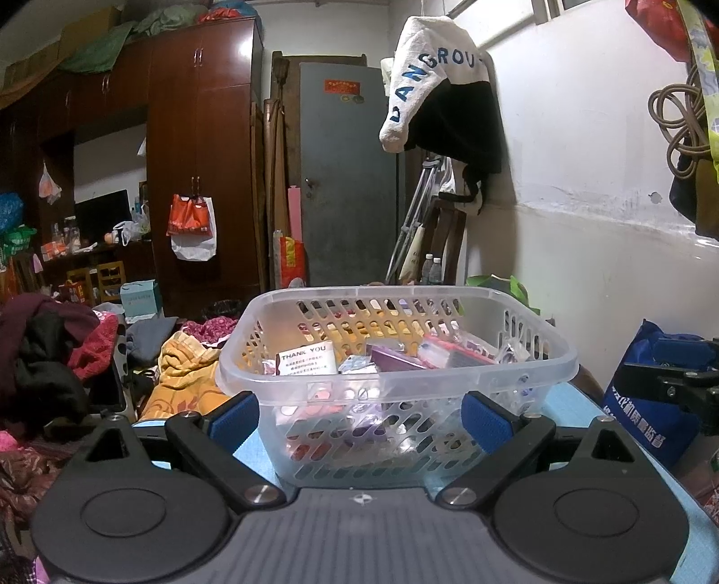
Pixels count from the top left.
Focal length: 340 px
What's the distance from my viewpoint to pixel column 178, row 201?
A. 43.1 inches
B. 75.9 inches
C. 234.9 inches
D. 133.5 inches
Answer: B
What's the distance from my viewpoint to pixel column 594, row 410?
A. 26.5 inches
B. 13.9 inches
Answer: B
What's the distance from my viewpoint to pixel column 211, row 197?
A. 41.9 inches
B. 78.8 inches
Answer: B
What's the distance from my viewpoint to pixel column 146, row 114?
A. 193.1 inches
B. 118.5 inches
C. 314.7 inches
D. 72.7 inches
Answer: D
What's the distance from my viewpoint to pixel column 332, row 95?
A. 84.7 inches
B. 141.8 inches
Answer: A
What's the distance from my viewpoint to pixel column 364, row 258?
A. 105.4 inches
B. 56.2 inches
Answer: A
